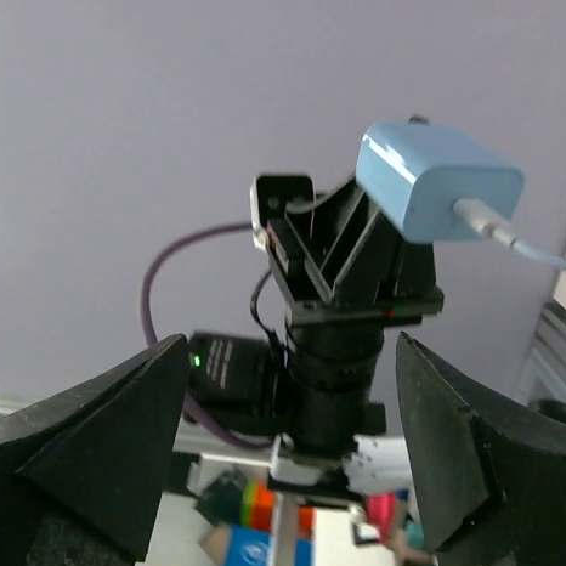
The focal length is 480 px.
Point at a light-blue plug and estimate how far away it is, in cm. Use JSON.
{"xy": [417, 169], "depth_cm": 14.4}
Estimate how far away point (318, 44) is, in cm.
58.6
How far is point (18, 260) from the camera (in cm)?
70.7
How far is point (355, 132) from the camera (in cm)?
62.1
